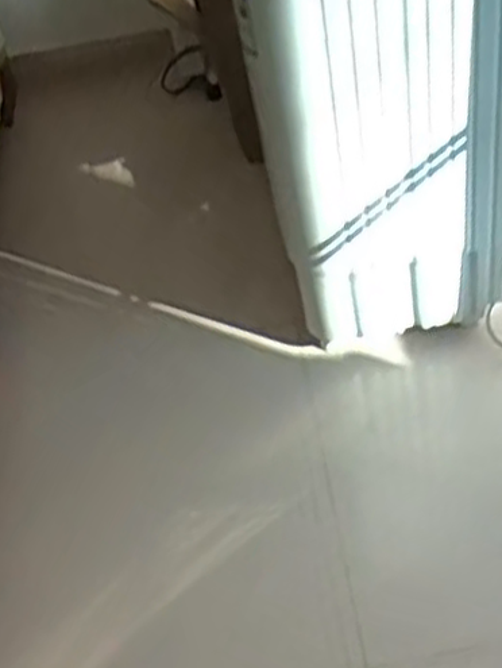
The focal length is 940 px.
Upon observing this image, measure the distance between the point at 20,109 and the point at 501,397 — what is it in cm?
168.8

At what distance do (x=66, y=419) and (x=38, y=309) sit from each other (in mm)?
329

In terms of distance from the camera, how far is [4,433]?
1832mm

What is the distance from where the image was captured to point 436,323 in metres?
1.810

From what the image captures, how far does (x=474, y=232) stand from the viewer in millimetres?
1645

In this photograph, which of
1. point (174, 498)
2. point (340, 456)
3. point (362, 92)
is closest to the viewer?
point (362, 92)

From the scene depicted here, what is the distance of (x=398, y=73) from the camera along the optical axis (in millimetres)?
1436

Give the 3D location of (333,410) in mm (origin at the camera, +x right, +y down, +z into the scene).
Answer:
(165, 153, 1852)

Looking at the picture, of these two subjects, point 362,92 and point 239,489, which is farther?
point 239,489

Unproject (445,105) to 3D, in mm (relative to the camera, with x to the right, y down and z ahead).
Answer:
(306, -356, 1469)

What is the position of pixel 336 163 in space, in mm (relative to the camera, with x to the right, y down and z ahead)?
(144, -280, 1569)

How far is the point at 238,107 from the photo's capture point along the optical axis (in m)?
2.330

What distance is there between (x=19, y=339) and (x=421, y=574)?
3.199ft

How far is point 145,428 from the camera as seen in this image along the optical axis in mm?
1838

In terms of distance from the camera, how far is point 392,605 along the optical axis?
149.2cm

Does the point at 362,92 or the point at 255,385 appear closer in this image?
the point at 362,92

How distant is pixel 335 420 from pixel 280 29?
780mm

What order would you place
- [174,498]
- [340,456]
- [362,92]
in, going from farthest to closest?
[340,456]
[174,498]
[362,92]

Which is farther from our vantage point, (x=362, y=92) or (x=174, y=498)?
(x=174, y=498)

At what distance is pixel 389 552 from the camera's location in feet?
5.275

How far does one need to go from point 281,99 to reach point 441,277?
45.9cm

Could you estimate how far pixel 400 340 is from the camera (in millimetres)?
1836

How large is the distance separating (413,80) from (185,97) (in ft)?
4.168
